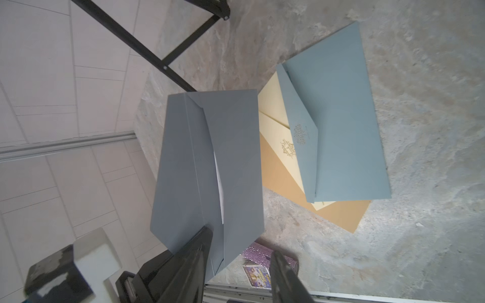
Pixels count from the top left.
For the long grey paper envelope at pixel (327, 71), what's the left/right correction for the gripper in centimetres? Right: 13.3 centimetres
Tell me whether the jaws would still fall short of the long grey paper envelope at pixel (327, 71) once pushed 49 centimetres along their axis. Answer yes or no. No
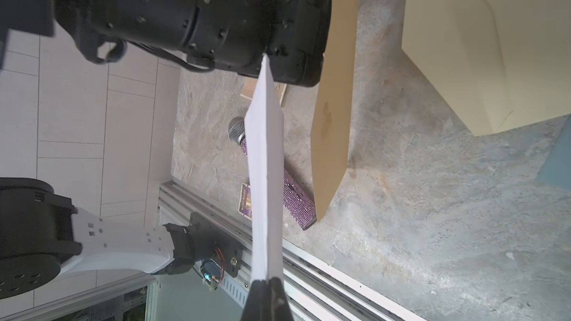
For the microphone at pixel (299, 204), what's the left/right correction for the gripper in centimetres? Right: 5.3 centimetres
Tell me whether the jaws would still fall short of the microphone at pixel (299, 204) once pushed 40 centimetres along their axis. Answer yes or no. No
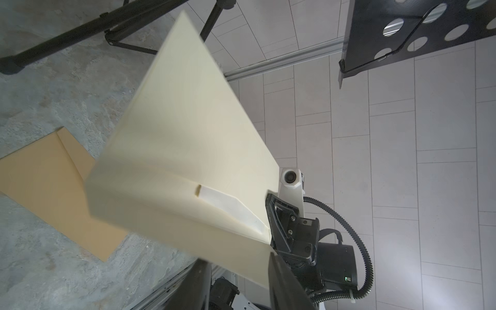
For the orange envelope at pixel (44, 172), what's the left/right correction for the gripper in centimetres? Left: 30.4 centimetres
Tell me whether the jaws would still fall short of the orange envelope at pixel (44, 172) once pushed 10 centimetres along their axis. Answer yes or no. Yes
